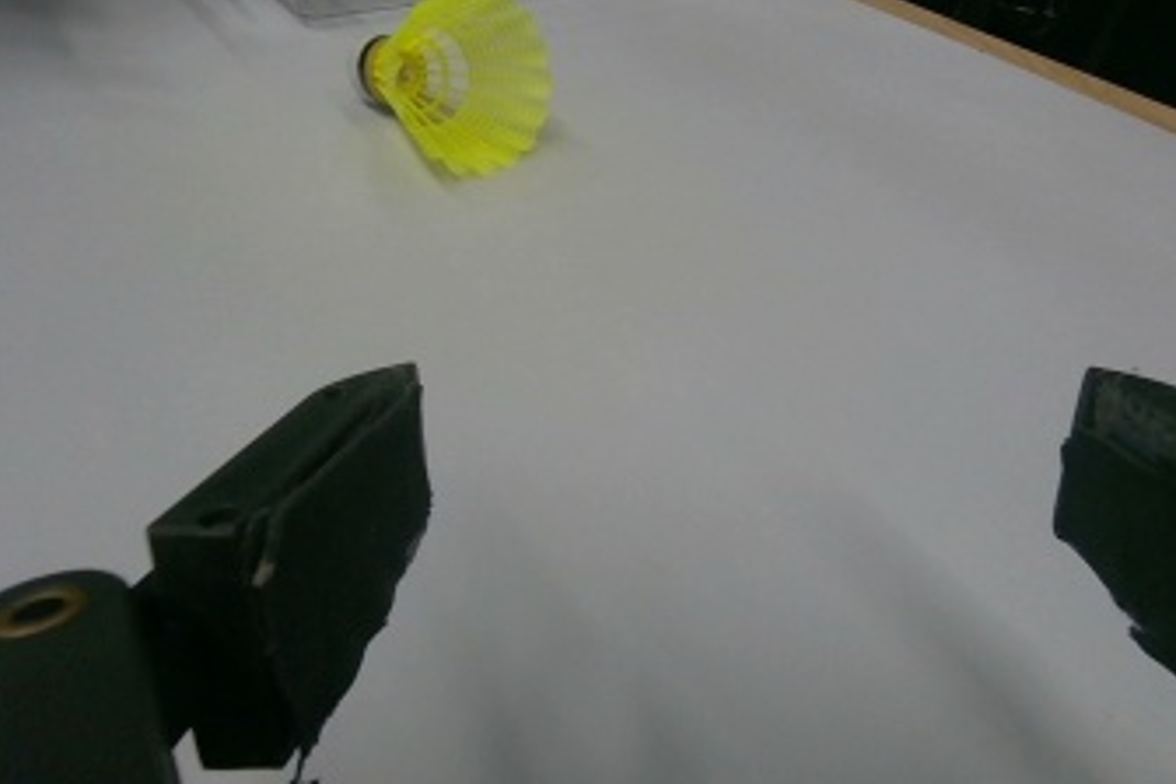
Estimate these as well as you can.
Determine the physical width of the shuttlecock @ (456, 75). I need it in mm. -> About 62 mm.
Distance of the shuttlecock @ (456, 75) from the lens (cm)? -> About 28.0 cm.
